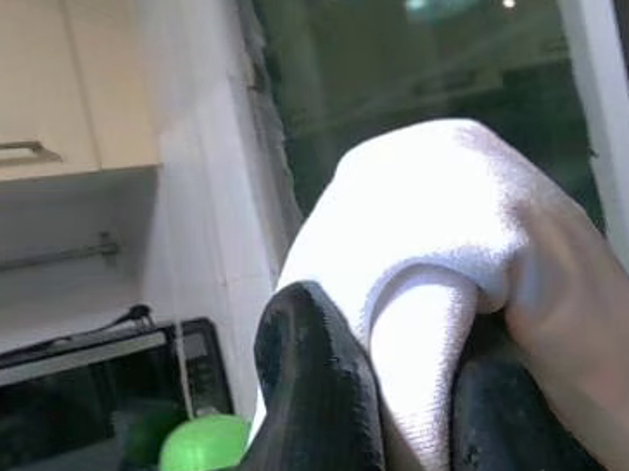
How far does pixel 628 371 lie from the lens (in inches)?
3.85

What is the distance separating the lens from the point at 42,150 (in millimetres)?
1281

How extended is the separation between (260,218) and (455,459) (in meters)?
0.996

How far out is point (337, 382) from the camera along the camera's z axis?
0.226 ft

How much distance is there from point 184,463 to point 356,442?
39.58 inches

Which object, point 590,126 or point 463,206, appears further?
point 590,126

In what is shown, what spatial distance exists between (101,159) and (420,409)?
133.4cm

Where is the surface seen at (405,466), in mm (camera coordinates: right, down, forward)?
(9, 23, 69)

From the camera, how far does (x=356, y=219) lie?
3.74 inches

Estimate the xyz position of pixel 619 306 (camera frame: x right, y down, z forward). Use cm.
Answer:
(4.5, 1.0, 10.1)

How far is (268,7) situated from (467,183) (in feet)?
3.376

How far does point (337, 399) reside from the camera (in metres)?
0.067

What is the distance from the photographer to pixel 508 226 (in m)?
0.082

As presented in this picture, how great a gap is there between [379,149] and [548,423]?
0.057 metres

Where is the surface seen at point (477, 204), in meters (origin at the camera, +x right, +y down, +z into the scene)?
(0.020, -0.004, 0.085)

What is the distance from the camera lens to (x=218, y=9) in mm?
1077

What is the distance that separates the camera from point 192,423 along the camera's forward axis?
1055 millimetres

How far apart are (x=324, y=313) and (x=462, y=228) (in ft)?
0.061

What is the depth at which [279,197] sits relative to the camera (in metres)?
1.070
